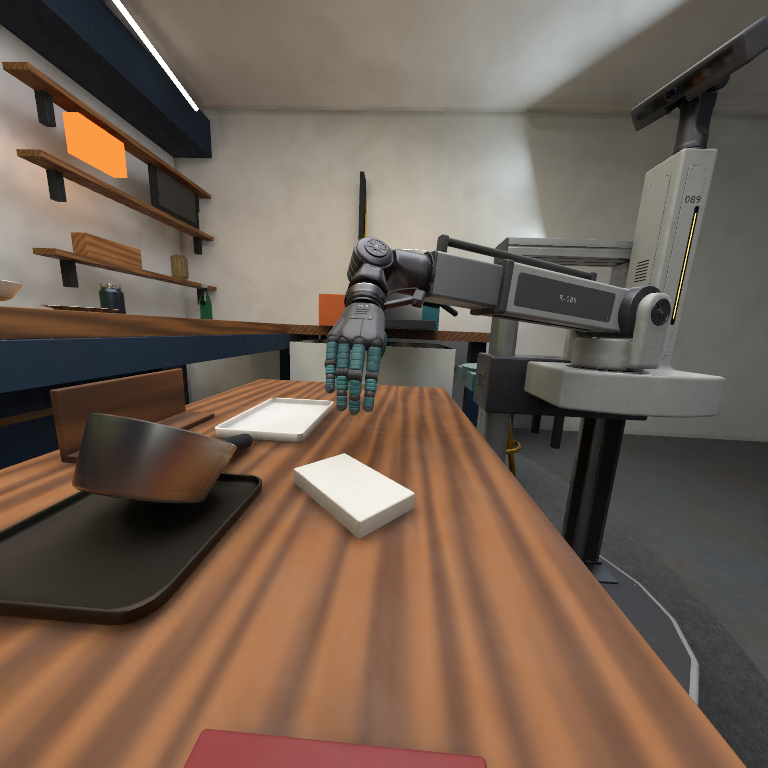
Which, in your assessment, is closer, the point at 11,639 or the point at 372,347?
the point at 11,639

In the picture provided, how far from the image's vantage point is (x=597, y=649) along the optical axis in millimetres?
167

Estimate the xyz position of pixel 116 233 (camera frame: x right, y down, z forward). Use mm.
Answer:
(-2189, -1231, 2392)

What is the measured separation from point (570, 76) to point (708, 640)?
3591 millimetres

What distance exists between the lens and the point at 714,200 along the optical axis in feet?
9.073

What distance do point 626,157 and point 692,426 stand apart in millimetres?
2818

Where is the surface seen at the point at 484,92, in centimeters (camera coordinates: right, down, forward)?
(86.3, -250.4, 251.1)

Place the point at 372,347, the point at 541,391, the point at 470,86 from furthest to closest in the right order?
the point at 470,86, the point at 541,391, the point at 372,347

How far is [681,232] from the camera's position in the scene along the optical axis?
0.703 metres

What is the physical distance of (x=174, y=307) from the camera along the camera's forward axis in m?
3.047

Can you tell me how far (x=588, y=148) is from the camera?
2.741m

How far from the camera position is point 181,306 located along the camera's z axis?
314.4 centimetres

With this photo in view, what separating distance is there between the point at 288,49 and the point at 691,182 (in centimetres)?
292.1

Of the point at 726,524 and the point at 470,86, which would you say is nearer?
the point at 726,524

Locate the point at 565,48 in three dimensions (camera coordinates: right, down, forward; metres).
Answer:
(1.304, -2.410, 2.099)

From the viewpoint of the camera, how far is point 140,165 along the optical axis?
2.576m

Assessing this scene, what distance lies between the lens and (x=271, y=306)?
10.322 feet

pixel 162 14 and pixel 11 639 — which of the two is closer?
pixel 11 639

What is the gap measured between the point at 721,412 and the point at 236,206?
217.36 inches

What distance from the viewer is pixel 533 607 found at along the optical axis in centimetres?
19.1

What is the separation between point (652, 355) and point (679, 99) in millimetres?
636

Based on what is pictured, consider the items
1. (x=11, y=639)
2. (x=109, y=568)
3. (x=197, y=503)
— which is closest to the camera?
(x=11, y=639)

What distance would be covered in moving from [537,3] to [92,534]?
318.9cm
